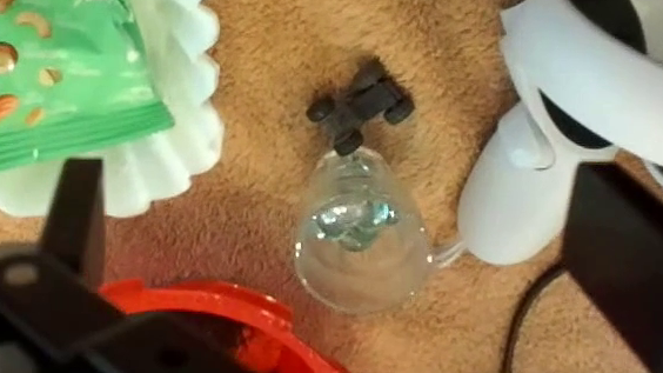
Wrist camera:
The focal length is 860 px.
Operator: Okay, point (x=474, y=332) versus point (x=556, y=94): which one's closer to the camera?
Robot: point (x=556, y=94)
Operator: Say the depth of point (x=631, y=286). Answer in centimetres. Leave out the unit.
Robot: 15.0
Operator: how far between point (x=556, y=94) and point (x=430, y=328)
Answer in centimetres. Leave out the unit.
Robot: 15.9
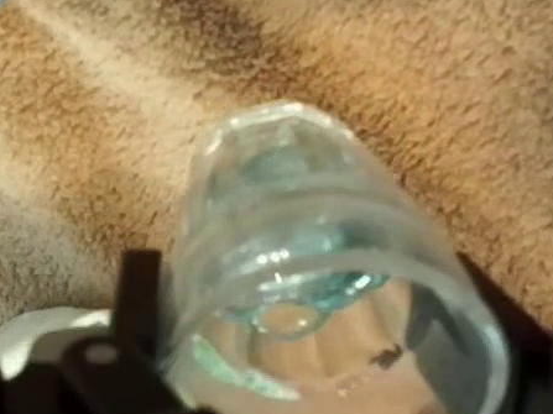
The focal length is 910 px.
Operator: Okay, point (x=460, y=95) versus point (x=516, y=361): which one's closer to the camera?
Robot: point (x=516, y=361)
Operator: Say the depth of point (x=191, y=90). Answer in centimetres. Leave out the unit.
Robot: 25.6
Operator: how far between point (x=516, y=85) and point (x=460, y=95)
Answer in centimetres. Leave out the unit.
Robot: 1.3
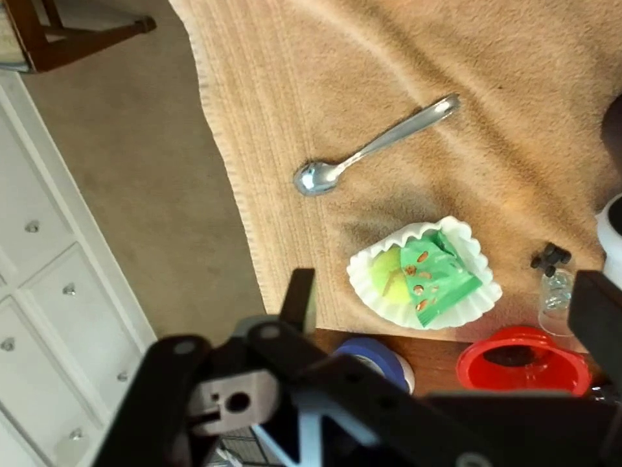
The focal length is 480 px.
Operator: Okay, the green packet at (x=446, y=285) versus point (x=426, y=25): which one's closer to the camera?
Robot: point (x=426, y=25)
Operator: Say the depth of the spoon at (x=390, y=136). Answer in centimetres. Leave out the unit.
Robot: 47.7
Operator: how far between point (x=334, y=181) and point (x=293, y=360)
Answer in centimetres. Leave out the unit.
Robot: 42.6
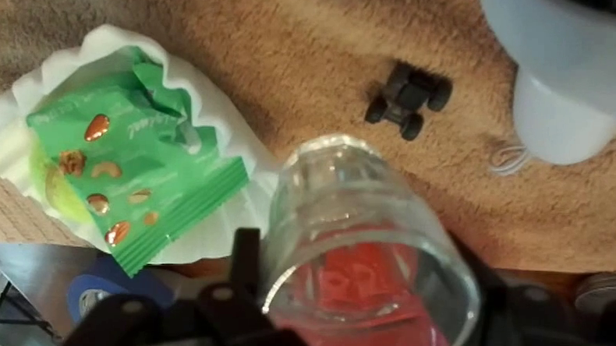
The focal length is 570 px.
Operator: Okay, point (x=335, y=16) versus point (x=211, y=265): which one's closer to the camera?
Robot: point (x=335, y=16)
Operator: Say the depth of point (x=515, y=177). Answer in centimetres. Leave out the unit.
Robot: 29.7
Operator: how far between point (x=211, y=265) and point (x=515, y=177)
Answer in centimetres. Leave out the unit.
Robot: 22.1
